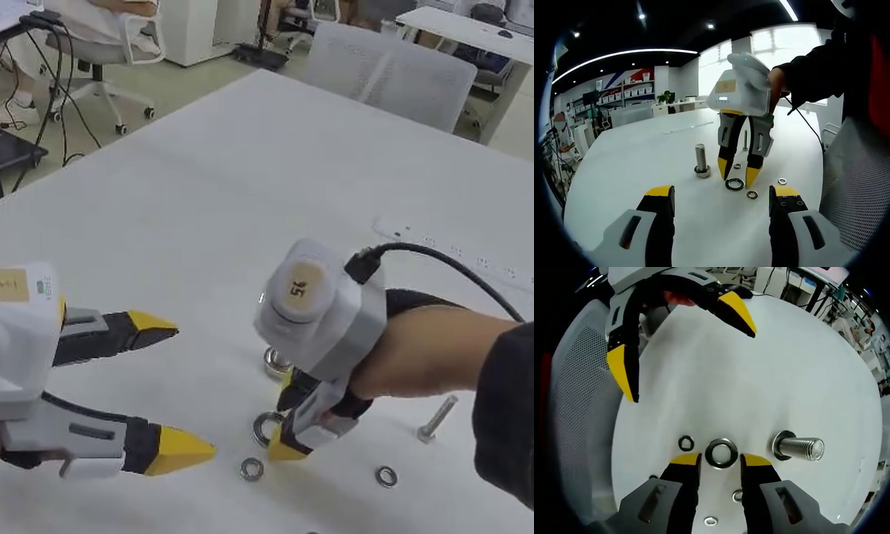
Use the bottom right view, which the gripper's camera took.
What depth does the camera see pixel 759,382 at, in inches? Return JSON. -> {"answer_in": 5.6}
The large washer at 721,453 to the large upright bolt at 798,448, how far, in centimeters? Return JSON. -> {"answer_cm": 8.0}
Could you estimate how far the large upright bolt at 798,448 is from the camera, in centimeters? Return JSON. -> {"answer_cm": 7.6}
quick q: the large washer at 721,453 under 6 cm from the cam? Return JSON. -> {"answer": false}
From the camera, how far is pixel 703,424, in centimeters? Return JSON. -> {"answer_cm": 13.2}
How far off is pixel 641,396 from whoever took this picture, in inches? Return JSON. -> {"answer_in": 5.6}
